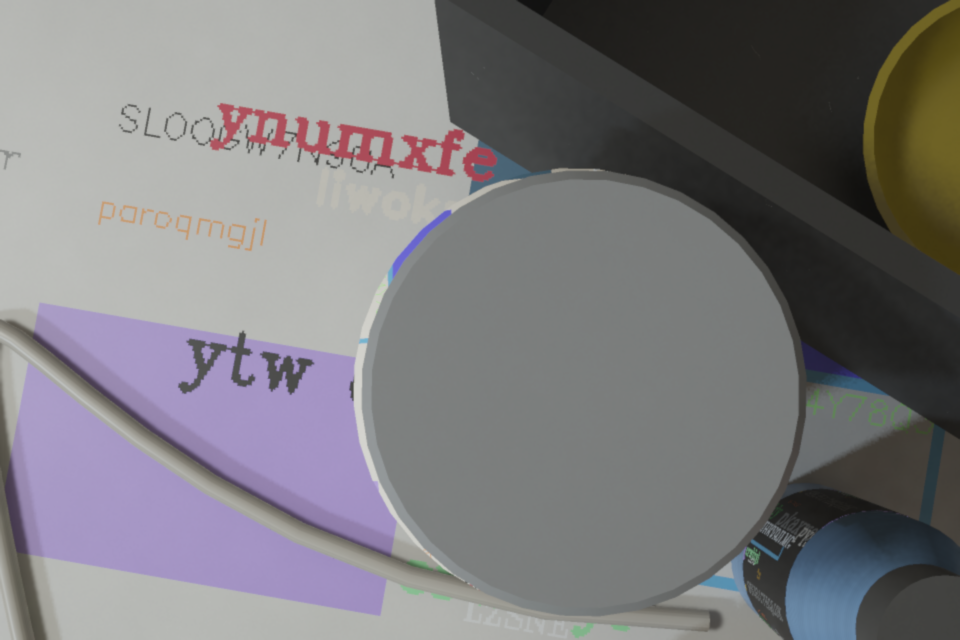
From where the picture was taken, the jar at x=580, y=392 is about 19.0 cm away.
The straight-line distance between the jar at x=580, y=392 and the point at x=533, y=528 is 2.6 cm.
Taking depth into account, the point at x=508, y=192 and the point at x=226, y=183 are 16.6 cm apart.
By my estimate, the point at x=226, y=183 is 33.3 cm from the camera.
The point at x=442, y=345 sits 19.0 cm from the camera.
Measured in 3D, the distance from the point at x=442, y=345 to the point at x=669, y=179 is 8.1 cm.
